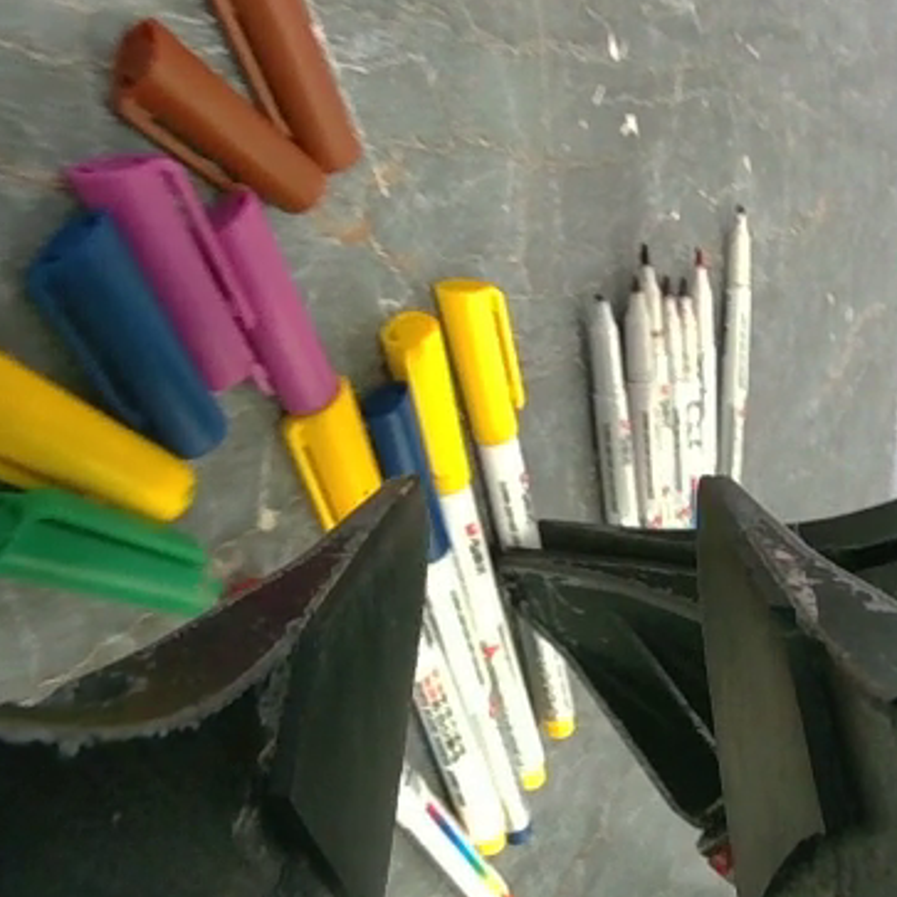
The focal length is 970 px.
Horizontal alignment with the blue cap at [90, 285] requires moving which way, left or right?
Answer:
left
Along the gripper's pointing direction, would the blue cap at [90, 285] lie beyond a 38 millimetres advance?
Answer:
nope
So is the yellow pen cap at [11, 426] left of the fingers, or right of them?
Answer:
left
